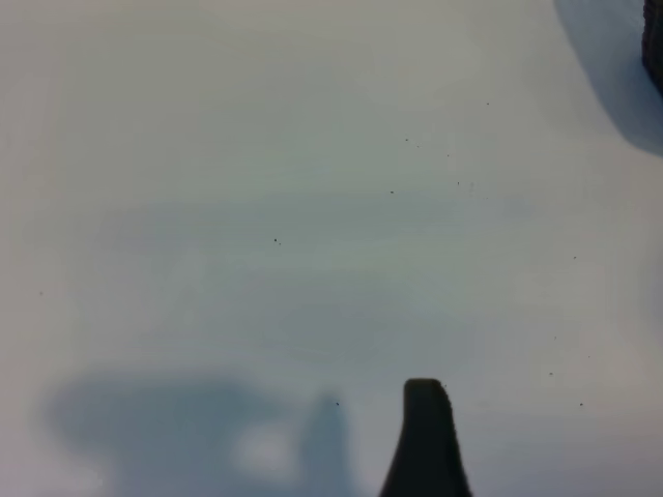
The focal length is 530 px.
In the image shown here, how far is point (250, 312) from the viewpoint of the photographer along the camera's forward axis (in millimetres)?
299

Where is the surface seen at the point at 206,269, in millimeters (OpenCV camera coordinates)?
(-76, 20, 311)

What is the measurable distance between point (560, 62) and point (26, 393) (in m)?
0.403

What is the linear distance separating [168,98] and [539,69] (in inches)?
10.48

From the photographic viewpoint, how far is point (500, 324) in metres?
0.296

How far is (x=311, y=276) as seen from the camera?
12.18 inches

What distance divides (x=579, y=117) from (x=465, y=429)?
229 mm

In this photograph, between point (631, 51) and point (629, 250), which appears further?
point (631, 51)

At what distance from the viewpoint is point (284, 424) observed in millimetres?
270

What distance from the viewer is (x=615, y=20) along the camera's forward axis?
0.419 m

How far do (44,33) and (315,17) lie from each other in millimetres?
204

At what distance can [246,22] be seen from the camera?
414 mm

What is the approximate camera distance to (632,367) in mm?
285

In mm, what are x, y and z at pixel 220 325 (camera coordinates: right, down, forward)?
(-65, 50, 295)

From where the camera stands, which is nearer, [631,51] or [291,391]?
[291,391]

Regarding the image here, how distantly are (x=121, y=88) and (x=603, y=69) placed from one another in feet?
1.134

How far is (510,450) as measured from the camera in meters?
0.264

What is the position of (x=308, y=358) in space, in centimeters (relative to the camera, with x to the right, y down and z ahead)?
(-1.6, 6.6, 28.6)

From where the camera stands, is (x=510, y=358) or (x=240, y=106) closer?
(x=510, y=358)

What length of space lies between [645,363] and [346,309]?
0.161 meters

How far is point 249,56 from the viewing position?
0.395 metres
